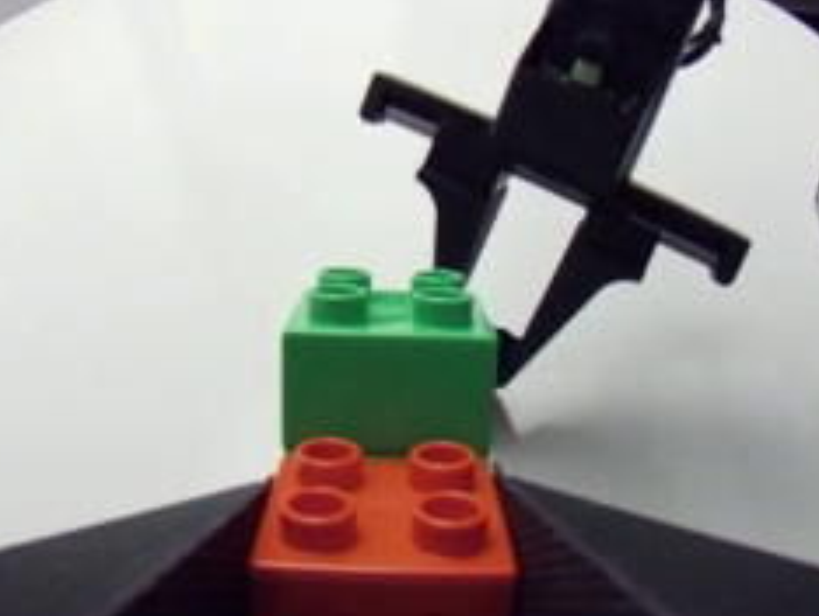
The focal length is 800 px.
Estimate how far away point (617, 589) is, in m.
0.055
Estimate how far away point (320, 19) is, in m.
0.683
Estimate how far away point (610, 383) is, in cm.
36.8
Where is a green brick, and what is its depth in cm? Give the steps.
Pixel: (386, 348)
Opposite edges: (285, 362), (495, 362)
Span in pixels = 495 - 285 = 210 px
Real span ≈ 3.1 cm
Depth = focal length × real span / span in pixels = 800 × 3.1 / 210 = 11.8 cm
